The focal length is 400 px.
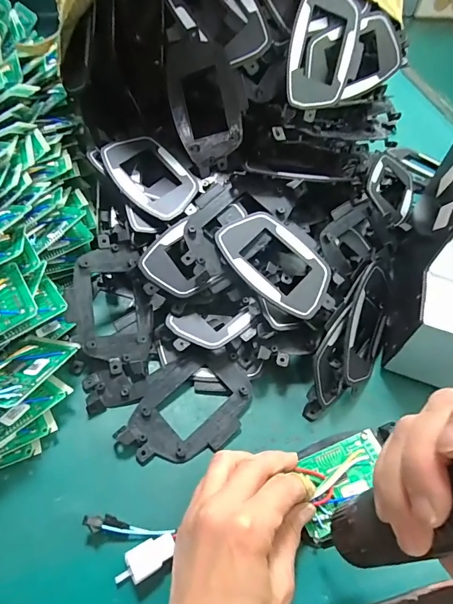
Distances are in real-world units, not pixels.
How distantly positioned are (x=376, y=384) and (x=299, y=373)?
0.218 ft

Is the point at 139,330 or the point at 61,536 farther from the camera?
the point at 139,330

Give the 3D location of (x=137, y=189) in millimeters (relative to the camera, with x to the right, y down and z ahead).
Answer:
(-81, -102, 359)

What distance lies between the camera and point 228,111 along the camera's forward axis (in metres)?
0.357

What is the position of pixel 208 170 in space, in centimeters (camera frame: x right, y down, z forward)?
(-1.7, -12.3, 37.3)

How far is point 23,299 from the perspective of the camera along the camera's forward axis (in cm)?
27.9

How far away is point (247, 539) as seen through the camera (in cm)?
21.2

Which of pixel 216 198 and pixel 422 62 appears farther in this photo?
pixel 422 62

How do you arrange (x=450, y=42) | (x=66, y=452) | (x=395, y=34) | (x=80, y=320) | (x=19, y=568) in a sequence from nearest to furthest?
(x=19, y=568)
(x=66, y=452)
(x=80, y=320)
(x=395, y=34)
(x=450, y=42)

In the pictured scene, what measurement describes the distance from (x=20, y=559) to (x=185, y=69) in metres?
0.395

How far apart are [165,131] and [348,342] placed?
0.271m

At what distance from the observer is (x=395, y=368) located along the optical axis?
34.2cm

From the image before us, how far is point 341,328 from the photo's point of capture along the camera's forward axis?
0.315 metres

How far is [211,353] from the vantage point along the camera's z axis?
1.104 feet

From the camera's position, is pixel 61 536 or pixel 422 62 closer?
pixel 61 536

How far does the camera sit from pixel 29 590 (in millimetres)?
242

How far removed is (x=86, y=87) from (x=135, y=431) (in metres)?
0.323

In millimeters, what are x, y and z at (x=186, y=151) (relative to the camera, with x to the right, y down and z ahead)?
(-38, -144, 379)

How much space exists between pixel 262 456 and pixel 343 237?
0.216 metres

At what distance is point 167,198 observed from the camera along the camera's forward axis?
1.176 ft

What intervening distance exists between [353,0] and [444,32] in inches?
32.67

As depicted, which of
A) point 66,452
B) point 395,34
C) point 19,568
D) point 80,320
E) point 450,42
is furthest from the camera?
point 450,42

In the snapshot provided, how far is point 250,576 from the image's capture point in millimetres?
209
